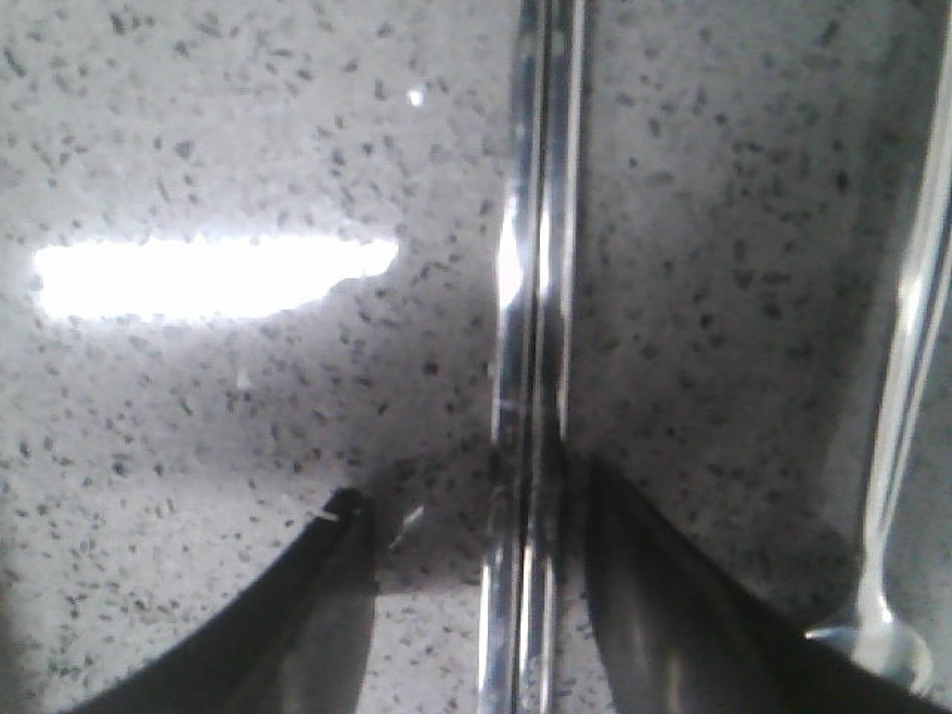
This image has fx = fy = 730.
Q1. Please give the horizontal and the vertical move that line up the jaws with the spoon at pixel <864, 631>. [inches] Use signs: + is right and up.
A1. 2.7, -1.0

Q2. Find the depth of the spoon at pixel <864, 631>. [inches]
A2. 5.2

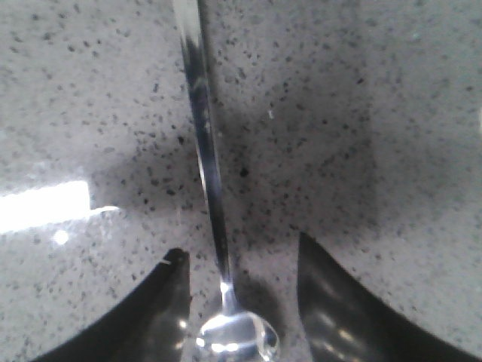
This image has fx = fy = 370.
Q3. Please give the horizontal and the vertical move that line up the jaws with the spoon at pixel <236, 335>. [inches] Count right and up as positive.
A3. -0.2, -2.0

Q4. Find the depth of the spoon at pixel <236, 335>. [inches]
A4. 6.3

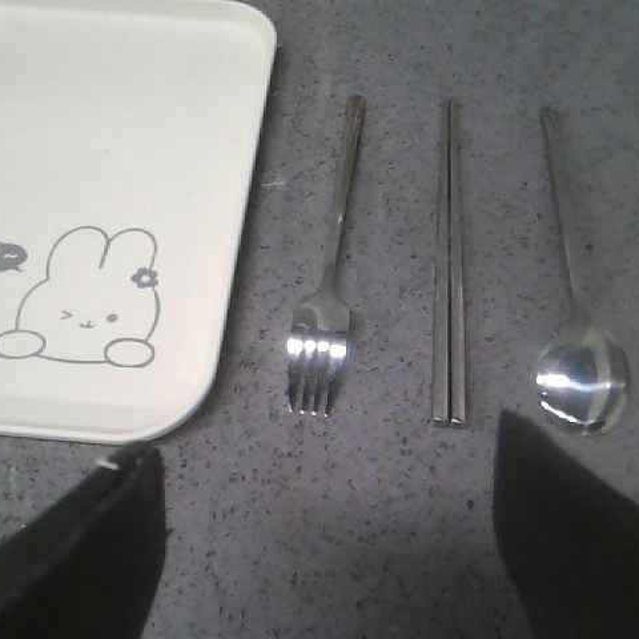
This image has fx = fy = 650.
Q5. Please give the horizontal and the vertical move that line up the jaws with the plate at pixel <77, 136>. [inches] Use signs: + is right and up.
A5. -5.1, 1.3

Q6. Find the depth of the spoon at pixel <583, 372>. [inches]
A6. 10.8

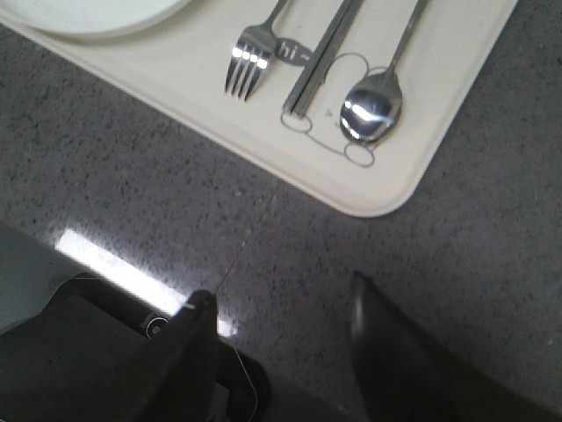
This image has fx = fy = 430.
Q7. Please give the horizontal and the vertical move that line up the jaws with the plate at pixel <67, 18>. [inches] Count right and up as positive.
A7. -5.8, 3.3

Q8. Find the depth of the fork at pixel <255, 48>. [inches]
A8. 11.2

